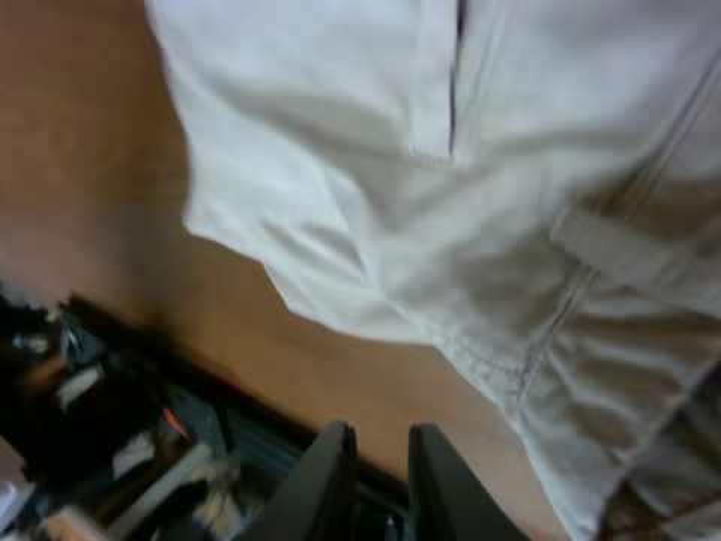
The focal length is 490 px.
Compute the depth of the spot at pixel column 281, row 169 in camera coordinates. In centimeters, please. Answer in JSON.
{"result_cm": 24.6}
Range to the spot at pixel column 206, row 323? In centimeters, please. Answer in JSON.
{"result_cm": 40.3}
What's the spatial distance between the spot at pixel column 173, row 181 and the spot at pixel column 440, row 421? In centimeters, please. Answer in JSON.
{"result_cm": 23.5}
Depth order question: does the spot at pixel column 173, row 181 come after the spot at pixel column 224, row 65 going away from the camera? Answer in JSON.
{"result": true}
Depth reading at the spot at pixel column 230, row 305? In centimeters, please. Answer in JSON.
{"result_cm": 36.9}
